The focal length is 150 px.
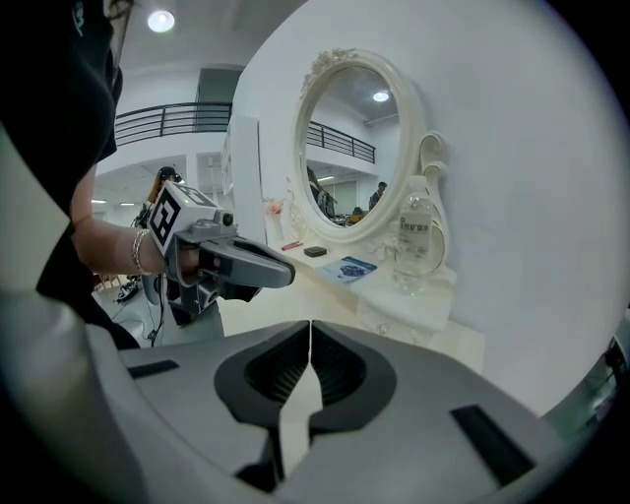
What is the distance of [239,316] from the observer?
378 millimetres

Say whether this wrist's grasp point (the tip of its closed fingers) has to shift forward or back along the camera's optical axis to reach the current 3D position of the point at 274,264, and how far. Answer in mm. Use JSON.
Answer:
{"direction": "forward", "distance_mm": 46}

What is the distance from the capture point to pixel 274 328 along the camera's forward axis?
0.094m

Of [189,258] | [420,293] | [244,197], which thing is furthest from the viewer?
[244,197]

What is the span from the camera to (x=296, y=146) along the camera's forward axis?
22.93 inches

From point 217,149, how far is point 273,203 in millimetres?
3381

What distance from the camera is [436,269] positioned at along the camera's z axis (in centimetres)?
26.6

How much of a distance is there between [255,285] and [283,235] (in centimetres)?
67.5

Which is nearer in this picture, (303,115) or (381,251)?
(381,251)

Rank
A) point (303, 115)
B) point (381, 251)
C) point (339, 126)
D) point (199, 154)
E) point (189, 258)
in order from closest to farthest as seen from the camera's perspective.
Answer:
point (189, 258) → point (381, 251) → point (339, 126) → point (303, 115) → point (199, 154)

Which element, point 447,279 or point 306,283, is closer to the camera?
point 447,279

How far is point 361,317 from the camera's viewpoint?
0.320 metres

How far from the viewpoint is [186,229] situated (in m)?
0.136

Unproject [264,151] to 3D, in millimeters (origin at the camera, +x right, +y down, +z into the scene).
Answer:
(-428, -827, 1104)

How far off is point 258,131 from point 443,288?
1.697 meters

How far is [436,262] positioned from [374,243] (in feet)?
0.550

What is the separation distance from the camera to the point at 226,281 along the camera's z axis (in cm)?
14.4

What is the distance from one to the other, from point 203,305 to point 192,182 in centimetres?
378.7

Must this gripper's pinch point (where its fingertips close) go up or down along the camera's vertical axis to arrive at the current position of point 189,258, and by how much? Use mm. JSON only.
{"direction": "up", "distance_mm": 41}

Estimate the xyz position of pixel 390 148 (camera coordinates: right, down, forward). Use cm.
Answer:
(20.1, -26.4, 32.5)

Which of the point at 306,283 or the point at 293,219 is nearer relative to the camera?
the point at 306,283

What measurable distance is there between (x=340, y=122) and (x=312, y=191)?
0.295m

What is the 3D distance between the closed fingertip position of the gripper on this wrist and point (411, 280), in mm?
255

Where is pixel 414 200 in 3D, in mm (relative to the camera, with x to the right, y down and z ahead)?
(184, -87, 235)

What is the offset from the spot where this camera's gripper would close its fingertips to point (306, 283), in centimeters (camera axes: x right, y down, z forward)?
(-2.1, 7.9, 42.3)

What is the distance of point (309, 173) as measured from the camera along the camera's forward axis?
62.7cm

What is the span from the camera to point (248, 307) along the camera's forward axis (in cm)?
41.7
